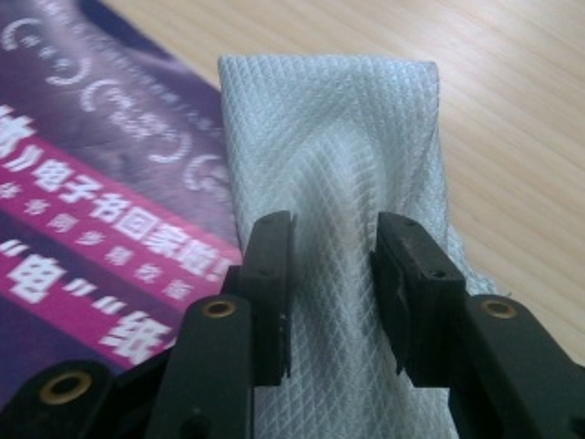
please estimate depth for the magazine seen at column 22, row 227
=> 11.3 centimeters
How far does the camera sit from pixel column 308, row 182?
=> 9.9 centimeters
Depth reading at the cloth seen at column 331, row 128?
=> 10.5 centimeters
Depth estimate for pixel column 419, row 117, please.
=> 10.3 centimeters
farther from camera: pixel column 361, row 83 than pixel column 540, row 53? (Y/N)
=> N
Can you tell how far pixel column 17, row 342 is from the camera?
=> 10.1 centimeters
Give me the direct distance from the cloth seen at column 331, row 128 to pixel column 308, row 182.
=> 1.7 centimeters
